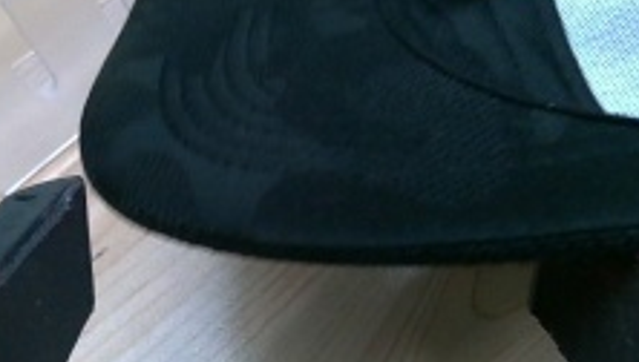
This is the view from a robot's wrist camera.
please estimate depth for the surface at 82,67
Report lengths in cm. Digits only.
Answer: 28.6
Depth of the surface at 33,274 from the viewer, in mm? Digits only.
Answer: 76
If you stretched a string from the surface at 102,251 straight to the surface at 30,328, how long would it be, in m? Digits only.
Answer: 0.205
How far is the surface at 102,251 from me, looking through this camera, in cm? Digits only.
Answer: 27.0
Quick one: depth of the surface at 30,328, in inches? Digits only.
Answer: 3.0
